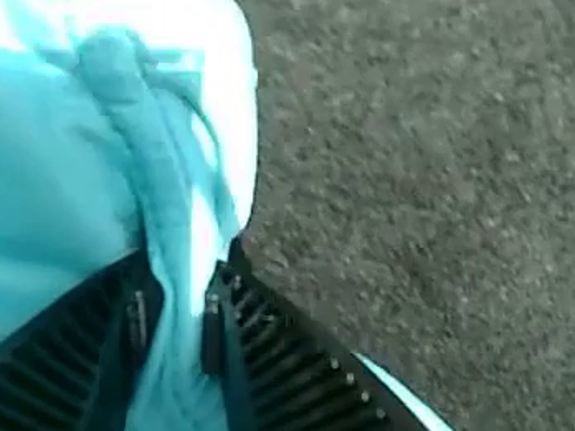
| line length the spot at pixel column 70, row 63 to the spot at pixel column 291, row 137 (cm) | 4 |
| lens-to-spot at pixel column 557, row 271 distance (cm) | 14 |
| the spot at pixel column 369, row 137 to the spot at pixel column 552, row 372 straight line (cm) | 5 |
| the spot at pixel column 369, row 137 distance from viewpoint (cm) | 13 |
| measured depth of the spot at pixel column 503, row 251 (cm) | 13 |
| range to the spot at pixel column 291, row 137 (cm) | 13 |
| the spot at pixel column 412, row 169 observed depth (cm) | 13 |
